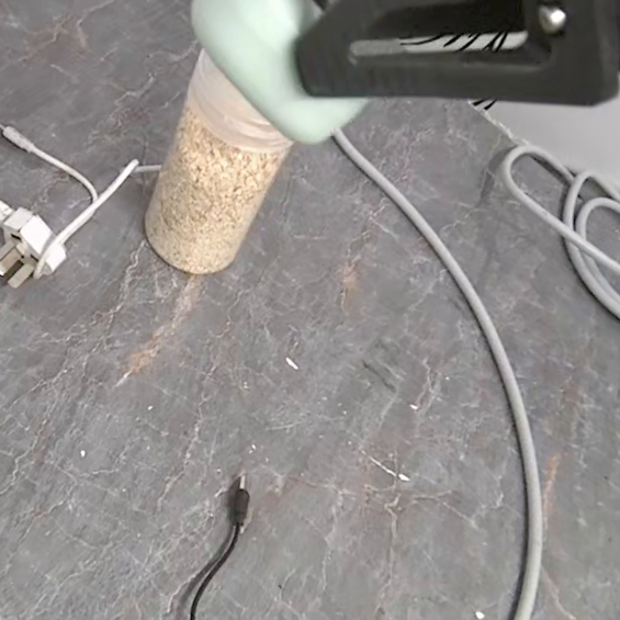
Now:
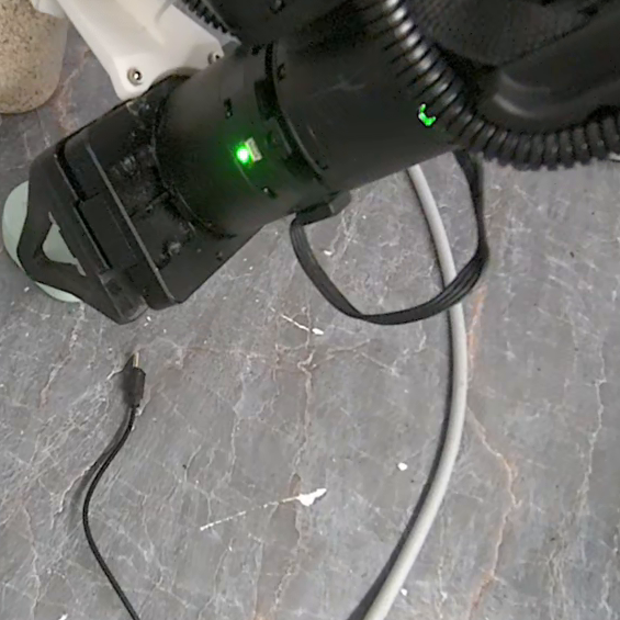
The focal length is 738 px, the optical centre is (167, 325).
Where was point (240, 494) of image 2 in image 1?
[329, 619]
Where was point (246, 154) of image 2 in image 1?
moved
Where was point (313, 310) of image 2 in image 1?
[400, 457]
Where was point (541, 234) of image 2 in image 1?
[611, 412]
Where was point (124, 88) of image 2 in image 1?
moved
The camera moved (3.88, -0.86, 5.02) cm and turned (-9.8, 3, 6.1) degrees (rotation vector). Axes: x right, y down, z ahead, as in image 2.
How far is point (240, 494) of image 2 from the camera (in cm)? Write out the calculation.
Match in image 1: (329, 619)
Lens distortion: small, but non-square pixels can throw off triangulation
Depth ≈ 34.7 cm
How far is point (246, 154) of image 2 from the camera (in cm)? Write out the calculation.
Match in image 1: it moved, so can't triangulate
Depth ≈ 23.9 cm
